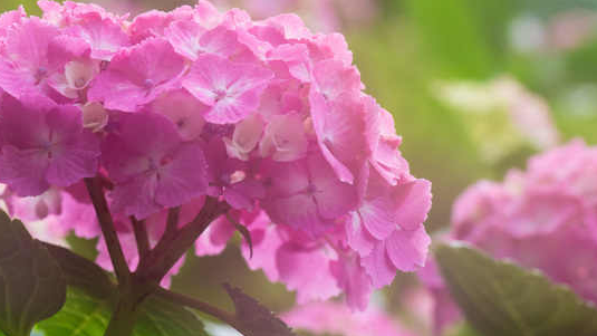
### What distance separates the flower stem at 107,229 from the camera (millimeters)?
Depth: 362 mm.

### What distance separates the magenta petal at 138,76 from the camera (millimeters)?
Depth: 357 mm.

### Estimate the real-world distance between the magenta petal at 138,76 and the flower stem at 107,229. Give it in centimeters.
~4.4 cm

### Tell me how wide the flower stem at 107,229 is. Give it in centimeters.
Maybe 0.4 cm.

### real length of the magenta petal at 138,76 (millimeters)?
Roughly 27 mm at its longest.

